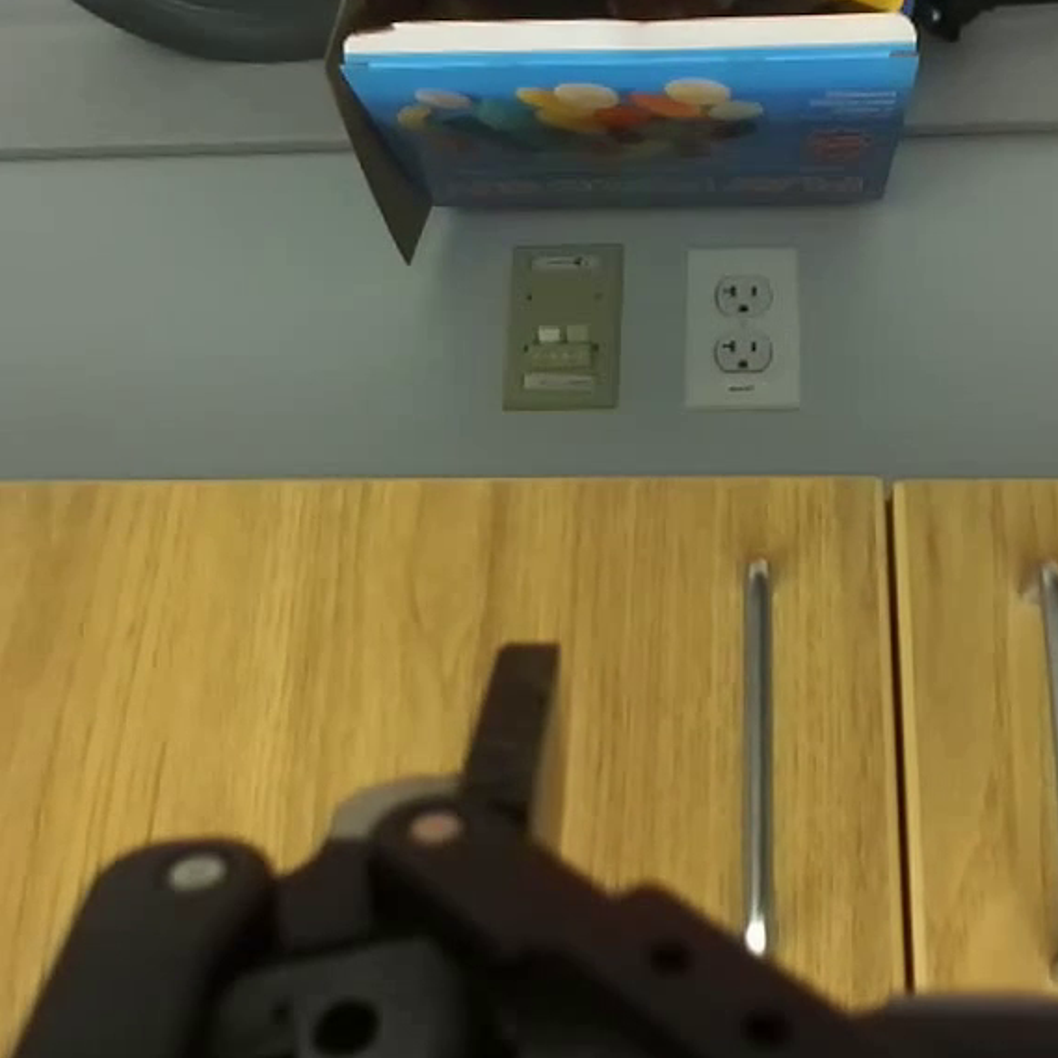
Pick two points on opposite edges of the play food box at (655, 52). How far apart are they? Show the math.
Actual size ≈ 28.5 cm
Edges: (333, 52), (915, 52)
Apparent size = 915 - 333 = 582 px
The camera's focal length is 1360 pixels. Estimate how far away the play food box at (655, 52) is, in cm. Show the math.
Depth = focal length × actual size / apparent size = 1360 × 28.5 / 582 = 66.6 cm
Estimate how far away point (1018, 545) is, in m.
0.39
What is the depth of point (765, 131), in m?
0.75
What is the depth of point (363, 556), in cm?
40.6
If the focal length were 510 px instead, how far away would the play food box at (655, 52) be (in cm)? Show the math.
Depth = focal length × actual size / apparent size = 510 × 28.5 / 582 = 25.0 cm
